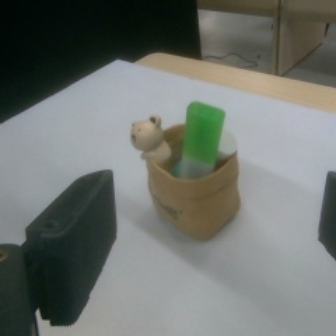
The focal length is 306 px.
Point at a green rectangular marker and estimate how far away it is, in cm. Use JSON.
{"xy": [202, 136], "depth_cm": 19.8}
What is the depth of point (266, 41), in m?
2.21
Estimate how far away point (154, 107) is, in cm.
45.5
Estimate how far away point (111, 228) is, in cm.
9.4
